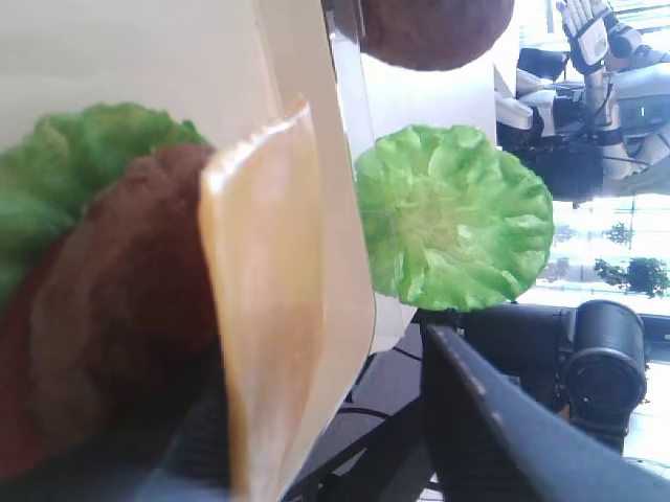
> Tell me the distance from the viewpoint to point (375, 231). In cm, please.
It's 29.1cm away.
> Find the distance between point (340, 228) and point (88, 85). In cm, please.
Looks like 13.1cm.
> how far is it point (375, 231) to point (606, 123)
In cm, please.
~123.8cm
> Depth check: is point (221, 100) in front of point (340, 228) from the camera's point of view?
Yes
